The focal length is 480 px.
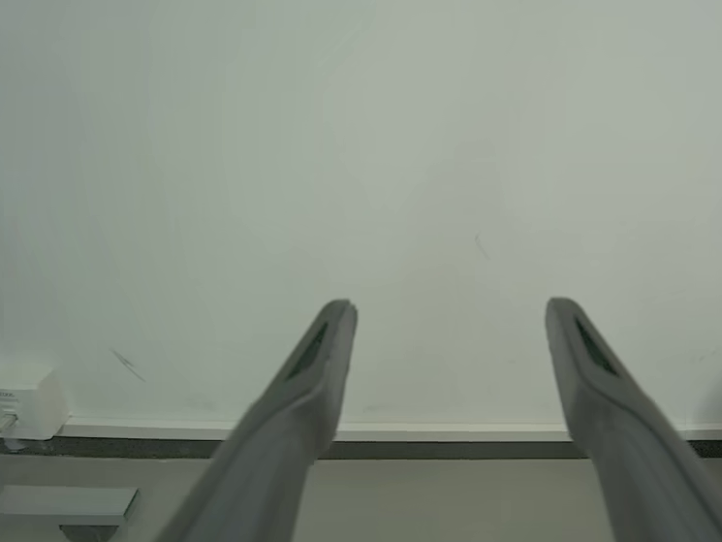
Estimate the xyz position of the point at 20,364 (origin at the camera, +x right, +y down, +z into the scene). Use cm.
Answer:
(-46.4, 12.9, 71.3)

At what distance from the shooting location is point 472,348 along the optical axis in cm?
65.0

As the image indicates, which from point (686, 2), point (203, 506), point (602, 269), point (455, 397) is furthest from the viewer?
point (455, 397)

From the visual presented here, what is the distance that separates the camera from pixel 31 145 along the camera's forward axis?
0.579 metres

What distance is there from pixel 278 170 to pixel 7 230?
344mm

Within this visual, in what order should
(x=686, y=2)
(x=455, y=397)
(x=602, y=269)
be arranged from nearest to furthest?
(x=686, y=2) < (x=602, y=269) < (x=455, y=397)

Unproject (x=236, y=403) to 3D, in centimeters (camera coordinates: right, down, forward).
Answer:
(-17.7, 19.4, 72.1)

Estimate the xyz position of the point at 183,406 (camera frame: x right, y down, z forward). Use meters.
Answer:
(-0.254, 0.198, 0.730)

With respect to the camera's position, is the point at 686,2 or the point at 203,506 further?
the point at 686,2

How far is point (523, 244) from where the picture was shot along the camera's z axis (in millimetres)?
575

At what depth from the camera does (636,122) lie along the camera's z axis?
0.498 metres

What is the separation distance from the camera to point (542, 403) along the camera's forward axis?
2.243 ft

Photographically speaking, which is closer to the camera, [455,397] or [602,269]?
[602,269]

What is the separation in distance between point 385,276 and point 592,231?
0.886 feet

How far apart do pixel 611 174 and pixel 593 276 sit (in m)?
0.138

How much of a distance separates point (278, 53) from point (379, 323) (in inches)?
13.52

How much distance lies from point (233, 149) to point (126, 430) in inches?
18.03

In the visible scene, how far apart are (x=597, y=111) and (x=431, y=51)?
0.197 metres

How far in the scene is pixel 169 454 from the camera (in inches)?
29.84

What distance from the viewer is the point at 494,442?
2.371ft

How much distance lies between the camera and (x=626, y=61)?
1.552 ft

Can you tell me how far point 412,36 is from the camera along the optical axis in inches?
19.21
